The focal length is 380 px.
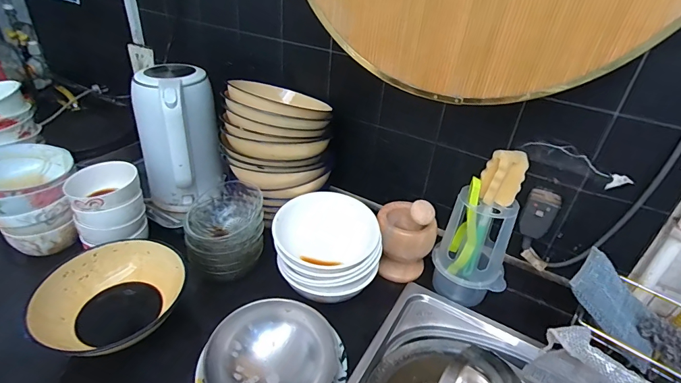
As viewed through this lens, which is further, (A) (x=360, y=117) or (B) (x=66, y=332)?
(A) (x=360, y=117)

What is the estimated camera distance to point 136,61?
0.92 meters

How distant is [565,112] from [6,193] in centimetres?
79.9

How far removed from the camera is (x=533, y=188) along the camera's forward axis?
0.58 metres

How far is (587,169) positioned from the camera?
538 millimetres

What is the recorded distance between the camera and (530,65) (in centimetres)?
42.7

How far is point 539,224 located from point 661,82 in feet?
0.75

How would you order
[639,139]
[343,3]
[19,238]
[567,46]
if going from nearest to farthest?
[567,46]
[343,3]
[639,139]
[19,238]

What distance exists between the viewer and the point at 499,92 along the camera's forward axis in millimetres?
453

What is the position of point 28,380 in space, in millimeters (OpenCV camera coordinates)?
(-398, 241, 480)

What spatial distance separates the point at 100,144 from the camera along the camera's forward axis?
0.85 meters

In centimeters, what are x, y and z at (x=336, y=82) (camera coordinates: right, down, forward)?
(-0.7, -19.3, 66.2)

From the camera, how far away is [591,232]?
586mm

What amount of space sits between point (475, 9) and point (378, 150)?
0.30 meters

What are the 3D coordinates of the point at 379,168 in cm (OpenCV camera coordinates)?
(7.1, -4.2, 68.7)

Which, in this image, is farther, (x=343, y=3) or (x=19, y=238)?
(x=19, y=238)

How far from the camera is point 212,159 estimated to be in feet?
2.68

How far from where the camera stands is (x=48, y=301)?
0.52m

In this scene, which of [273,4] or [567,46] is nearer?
[567,46]

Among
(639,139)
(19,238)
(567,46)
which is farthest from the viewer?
(19,238)

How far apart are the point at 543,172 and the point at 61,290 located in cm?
71.9

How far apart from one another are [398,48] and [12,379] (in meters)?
0.64

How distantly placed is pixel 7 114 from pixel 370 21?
24.46 inches
